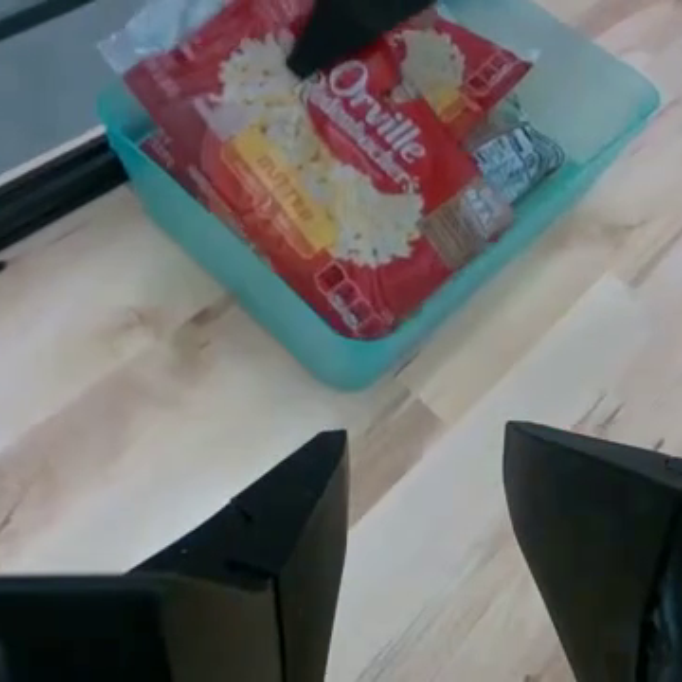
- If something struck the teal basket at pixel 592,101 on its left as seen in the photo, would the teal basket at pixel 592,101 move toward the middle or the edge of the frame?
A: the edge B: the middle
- A
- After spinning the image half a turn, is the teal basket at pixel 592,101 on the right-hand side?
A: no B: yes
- A
